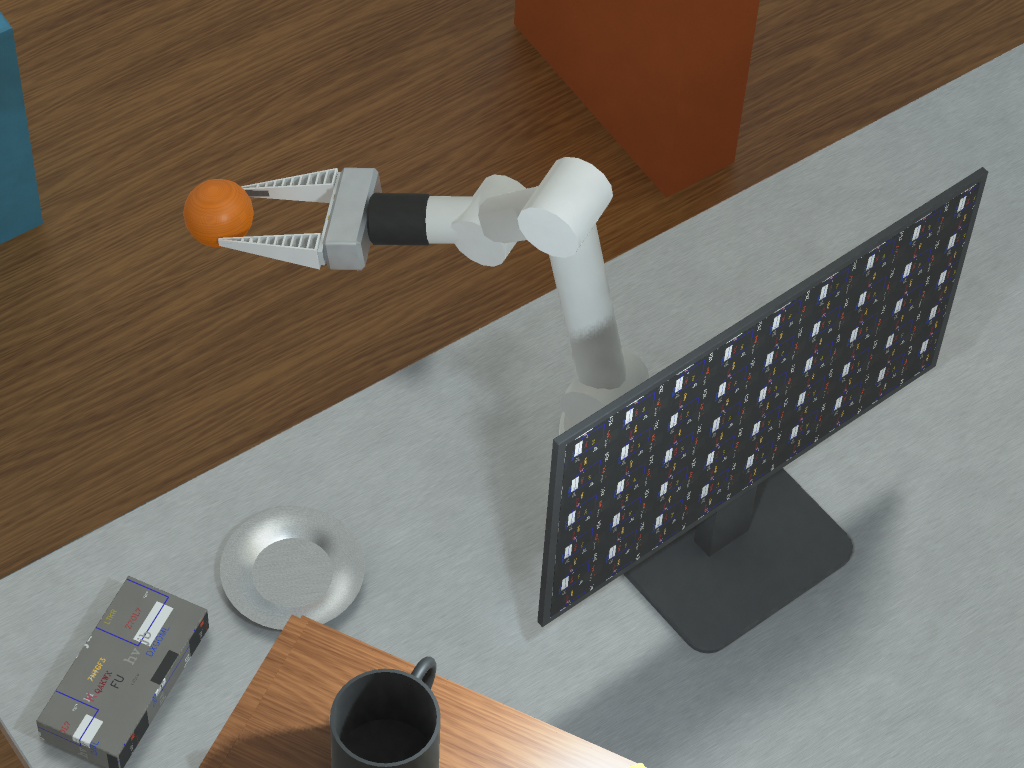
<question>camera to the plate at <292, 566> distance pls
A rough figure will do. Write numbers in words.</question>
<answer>Three hundred five centimetres</answer>
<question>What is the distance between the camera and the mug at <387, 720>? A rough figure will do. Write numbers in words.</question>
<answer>Two hundred thirty-nine centimetres</answer>
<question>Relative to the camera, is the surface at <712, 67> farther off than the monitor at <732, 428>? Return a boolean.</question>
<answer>True</answer>
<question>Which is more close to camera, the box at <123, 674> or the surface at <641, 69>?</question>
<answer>The box at <123, 674></answer>
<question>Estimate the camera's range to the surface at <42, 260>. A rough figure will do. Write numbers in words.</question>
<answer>Four hundred twenty-five centimetres</answer>
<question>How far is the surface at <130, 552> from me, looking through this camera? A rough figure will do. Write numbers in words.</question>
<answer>Three hundred five centimetres</answer>
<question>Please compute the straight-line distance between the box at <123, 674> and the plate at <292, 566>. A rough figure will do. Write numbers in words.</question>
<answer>Twenty-two centimetres</answer>
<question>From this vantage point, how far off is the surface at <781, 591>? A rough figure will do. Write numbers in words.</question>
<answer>Three hundred four centimetres</answer>
